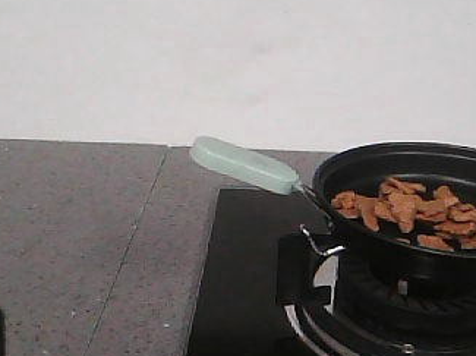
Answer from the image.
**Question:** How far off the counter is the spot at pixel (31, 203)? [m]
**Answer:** 0.000 metres

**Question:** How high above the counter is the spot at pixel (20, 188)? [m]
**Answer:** 0.000 metres

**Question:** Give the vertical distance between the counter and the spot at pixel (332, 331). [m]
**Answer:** 0.016 metres

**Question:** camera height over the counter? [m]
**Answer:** 0.283 metres

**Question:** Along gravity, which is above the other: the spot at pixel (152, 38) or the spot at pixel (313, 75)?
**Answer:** the spot at pixel (152, 38)

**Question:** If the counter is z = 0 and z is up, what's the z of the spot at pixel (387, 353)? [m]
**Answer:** 0.018 metres

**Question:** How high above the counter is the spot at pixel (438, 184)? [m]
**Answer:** 0.064 metres

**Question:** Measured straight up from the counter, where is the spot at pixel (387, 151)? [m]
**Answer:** 0.084 metres

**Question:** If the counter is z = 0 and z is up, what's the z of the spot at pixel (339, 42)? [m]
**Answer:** 0.112 metres

